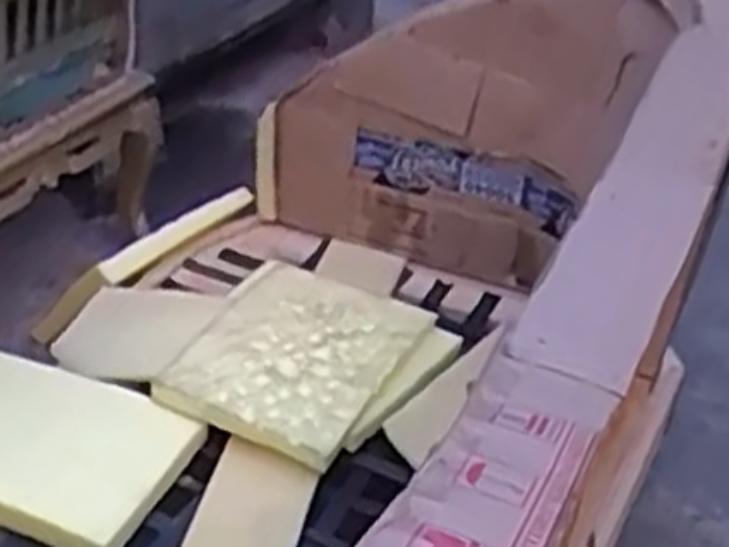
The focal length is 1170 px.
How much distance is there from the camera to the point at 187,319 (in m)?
1.623

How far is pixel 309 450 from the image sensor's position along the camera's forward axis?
1.423 meters

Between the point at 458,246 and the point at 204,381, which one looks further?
the point at 458,246

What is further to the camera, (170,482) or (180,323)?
(180,323)

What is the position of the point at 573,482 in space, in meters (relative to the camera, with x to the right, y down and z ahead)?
(0.142, 0.143, 0.797)

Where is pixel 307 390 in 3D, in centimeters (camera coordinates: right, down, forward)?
(-7.2, 14.8, 147.8)

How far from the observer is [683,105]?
1.257 m

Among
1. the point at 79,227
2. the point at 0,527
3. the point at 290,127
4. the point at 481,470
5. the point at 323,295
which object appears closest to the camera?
the point at 481,470

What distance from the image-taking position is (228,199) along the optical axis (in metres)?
1.938

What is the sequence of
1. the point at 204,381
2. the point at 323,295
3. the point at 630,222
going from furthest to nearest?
the point at 323,295 > the point at 204,381 > the point at 630,222

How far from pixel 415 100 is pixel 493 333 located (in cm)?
35.9

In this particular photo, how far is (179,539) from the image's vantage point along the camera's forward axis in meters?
1.369

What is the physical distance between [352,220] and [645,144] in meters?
0.694

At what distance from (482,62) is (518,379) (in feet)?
2.667

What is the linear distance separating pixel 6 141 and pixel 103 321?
0.310 meters

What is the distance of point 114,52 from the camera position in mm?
1845

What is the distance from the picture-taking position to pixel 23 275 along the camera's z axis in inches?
76.41

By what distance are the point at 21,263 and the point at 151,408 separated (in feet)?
1.970

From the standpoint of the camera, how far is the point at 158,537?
4.460 feet

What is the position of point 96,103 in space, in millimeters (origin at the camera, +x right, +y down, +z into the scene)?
(-419, -265, 1832)

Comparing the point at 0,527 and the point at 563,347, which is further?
the point at 0,527

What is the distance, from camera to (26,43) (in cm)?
171.1

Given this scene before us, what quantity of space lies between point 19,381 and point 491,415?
845 mm
